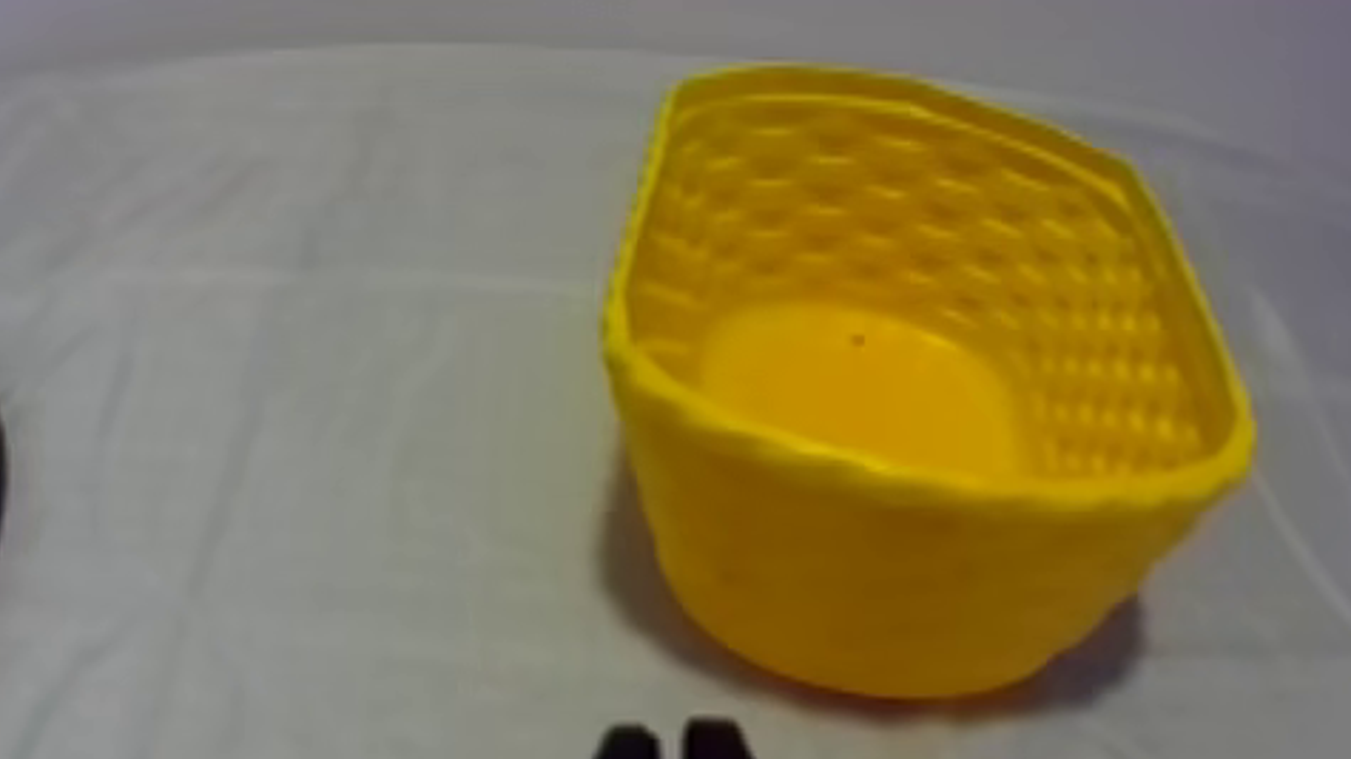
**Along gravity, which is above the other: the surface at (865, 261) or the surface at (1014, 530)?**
The surface at (1014, 530).

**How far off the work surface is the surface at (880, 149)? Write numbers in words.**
Seventy-six millimetres.

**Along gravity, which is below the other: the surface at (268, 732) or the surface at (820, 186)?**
The surface at (268, 732).

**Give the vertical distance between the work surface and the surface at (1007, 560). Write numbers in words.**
Seventy-eight millimetres.

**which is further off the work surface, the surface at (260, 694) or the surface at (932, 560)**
The surface at (932, 560).

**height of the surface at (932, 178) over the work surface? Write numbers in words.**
Sixty-nine millimetres.

